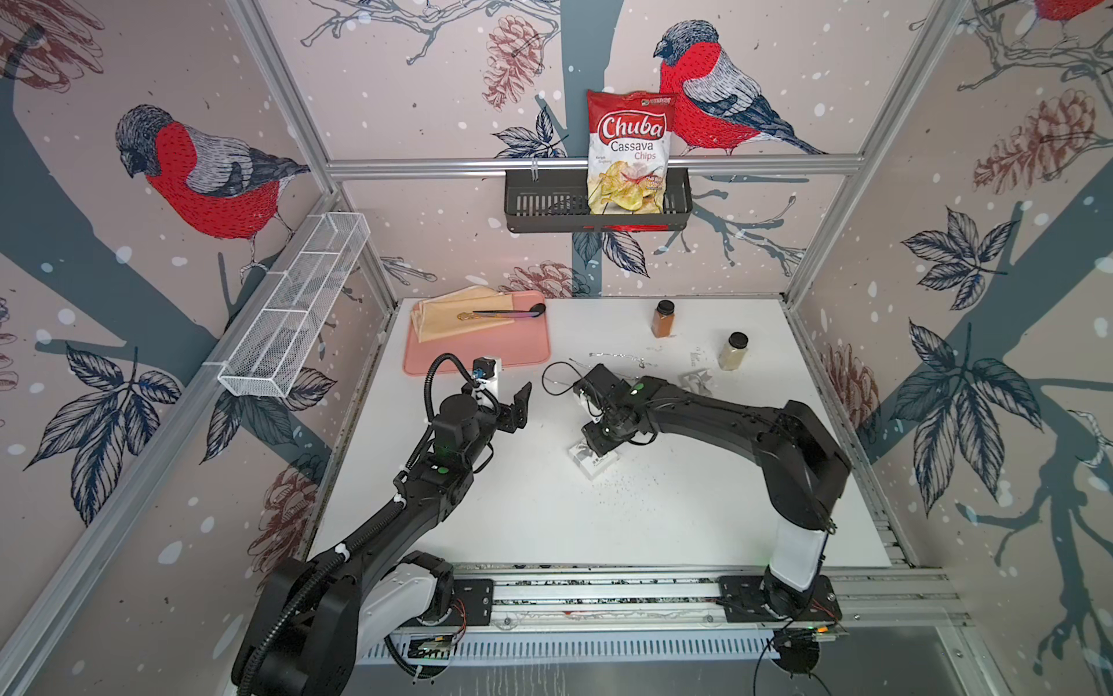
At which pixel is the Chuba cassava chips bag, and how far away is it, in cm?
(629, 132), 84.5 cm
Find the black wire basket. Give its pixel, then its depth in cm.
(538, 200), 95.5 cm
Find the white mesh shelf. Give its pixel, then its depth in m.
(294, 300), 0.801 m
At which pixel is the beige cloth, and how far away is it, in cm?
(435, 318), 118.5 cm
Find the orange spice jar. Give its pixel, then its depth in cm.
(663, 322), 110.4 cm
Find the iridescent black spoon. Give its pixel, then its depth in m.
(539, 310), 1.181 m
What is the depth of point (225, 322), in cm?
70.0
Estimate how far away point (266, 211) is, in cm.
79.5
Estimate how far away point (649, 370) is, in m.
1.082
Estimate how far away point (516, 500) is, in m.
0.871
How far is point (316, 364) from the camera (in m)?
0.953
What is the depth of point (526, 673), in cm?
68.2
